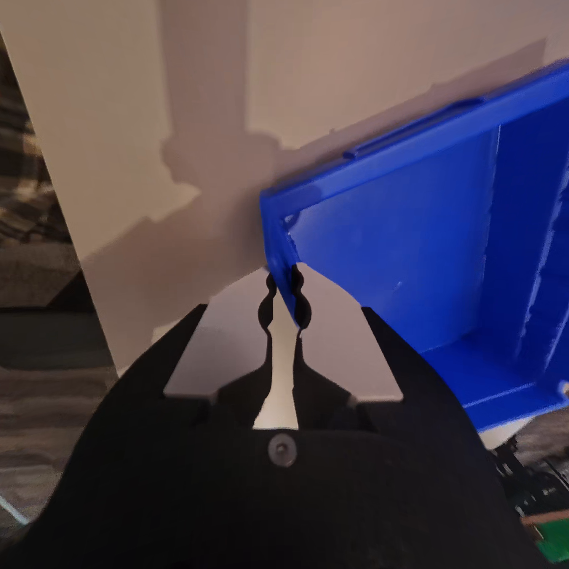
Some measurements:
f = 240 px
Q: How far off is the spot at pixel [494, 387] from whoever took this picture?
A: 0.261 m.
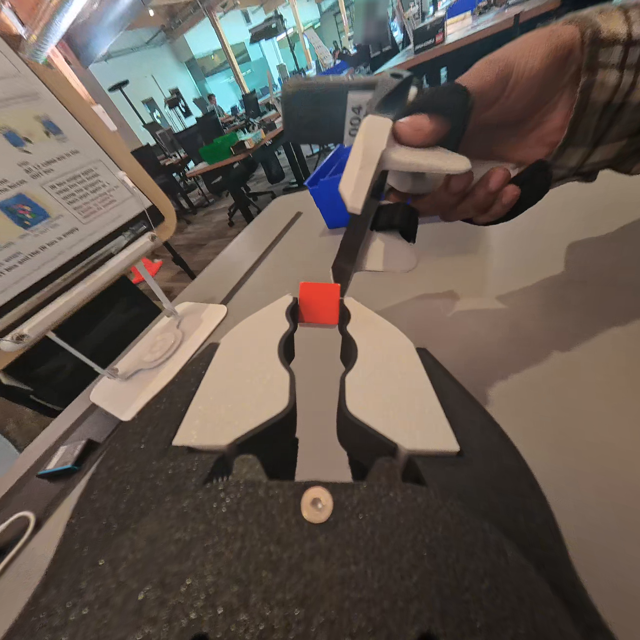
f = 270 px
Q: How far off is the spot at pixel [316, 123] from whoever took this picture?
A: 0.222 m.
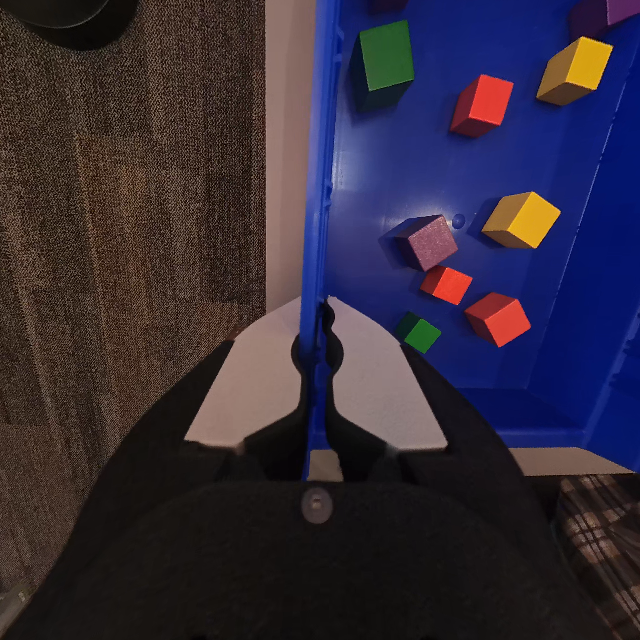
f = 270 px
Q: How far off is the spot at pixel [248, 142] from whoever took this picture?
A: 0.798 m.
